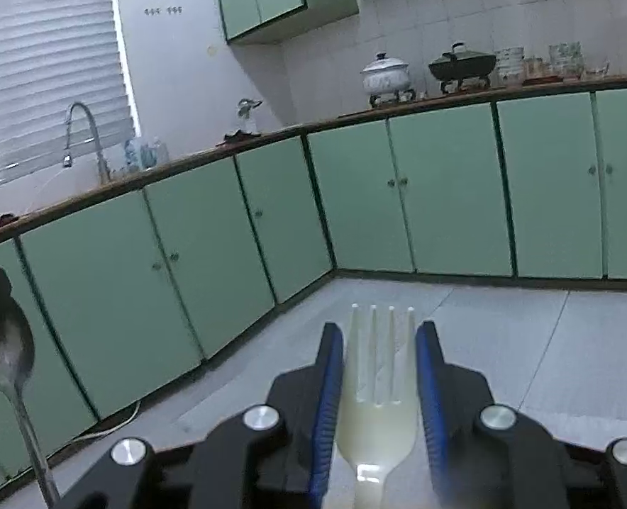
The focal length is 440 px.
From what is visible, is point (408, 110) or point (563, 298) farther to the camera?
point (408, 110)

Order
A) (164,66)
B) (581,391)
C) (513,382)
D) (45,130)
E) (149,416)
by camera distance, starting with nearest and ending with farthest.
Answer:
(581,391) → (513,382) → (149,416) → (45,130) → (164,66)

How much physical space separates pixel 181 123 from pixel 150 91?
0.802 ft

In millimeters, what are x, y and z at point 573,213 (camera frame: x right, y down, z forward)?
(907, -140, 1331)

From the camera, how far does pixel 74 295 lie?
1274 mm

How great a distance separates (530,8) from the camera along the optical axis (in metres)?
1.545

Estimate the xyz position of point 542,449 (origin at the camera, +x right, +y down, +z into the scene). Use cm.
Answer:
(4.0, 3.6, 6.5)

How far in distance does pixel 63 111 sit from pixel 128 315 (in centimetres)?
100.4

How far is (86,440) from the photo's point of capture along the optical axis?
1.294m

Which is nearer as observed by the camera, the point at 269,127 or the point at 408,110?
the point at 408,110

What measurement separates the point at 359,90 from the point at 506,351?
1.677 metres

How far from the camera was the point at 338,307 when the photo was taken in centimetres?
191.1

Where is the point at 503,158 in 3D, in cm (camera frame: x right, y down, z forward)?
(67.7, -34.6, 143.5)

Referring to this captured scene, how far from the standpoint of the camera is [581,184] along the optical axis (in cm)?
127.6

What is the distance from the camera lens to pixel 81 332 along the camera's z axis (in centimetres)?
129.1

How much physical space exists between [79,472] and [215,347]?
0.739 m

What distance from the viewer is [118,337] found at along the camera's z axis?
1383 mm

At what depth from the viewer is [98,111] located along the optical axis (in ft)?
5.856

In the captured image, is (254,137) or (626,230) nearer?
(626,230)

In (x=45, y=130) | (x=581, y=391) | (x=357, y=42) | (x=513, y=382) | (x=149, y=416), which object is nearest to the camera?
(x=581, y=391)

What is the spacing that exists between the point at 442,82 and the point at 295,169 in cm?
77.3

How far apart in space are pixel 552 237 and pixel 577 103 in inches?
19.96

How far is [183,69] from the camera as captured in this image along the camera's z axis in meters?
2.088
